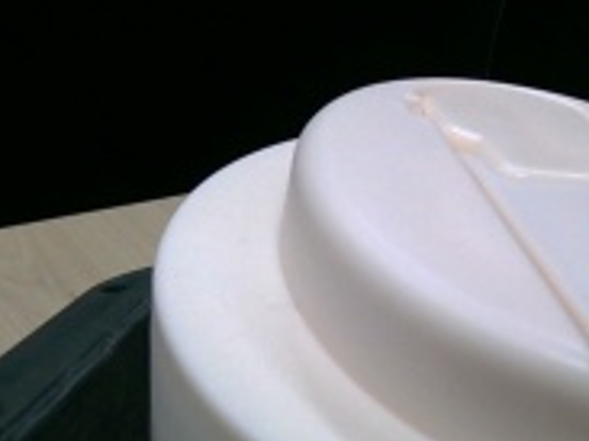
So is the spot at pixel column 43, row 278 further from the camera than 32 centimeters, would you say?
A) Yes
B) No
A) Yes
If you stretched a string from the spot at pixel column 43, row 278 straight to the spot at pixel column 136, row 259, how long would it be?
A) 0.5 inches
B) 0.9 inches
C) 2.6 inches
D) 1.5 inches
C) 2.6 inches
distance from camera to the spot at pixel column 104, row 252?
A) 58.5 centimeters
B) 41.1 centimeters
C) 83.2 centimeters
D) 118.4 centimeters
A) 58.5 centimeters
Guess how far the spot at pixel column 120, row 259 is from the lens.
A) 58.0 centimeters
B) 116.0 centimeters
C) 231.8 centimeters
A) 58.0 centimeters
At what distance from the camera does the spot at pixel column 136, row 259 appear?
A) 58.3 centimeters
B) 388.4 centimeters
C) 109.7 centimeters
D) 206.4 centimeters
A) 58.3 centimeters
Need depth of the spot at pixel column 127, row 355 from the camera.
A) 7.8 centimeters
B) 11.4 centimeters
A) 7.8 centimeters
